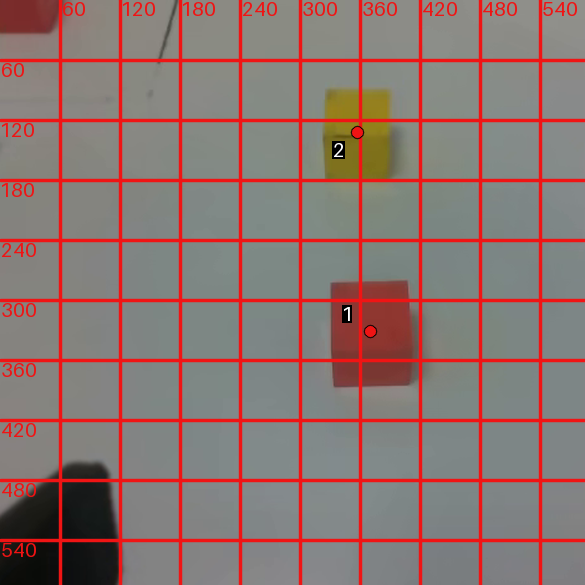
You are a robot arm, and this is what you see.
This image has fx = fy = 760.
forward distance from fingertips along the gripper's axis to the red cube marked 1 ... 23 centimeters
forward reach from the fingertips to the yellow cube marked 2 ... 35 centimeters
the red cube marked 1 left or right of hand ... Right
